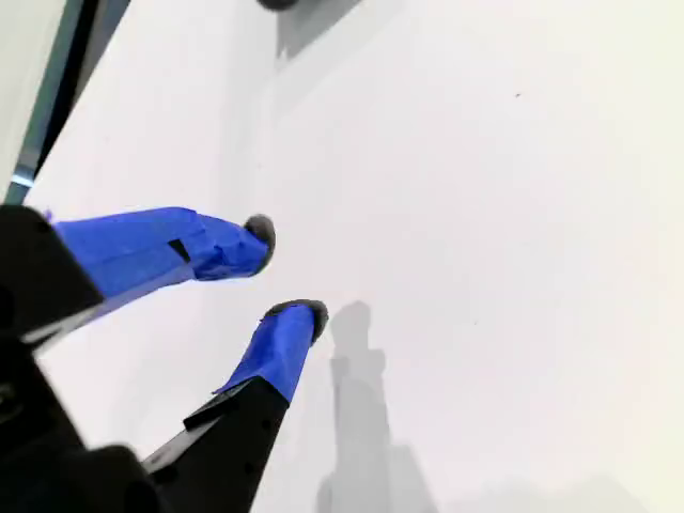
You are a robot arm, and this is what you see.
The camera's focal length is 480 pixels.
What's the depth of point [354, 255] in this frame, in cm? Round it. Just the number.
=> 17
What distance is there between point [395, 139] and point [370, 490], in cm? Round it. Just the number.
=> 11
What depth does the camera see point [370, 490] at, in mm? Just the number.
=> 142
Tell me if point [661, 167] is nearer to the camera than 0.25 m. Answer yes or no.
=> Yes.
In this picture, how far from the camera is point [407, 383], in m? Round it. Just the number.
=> 0.14
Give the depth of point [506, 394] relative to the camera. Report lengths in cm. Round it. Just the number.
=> 12
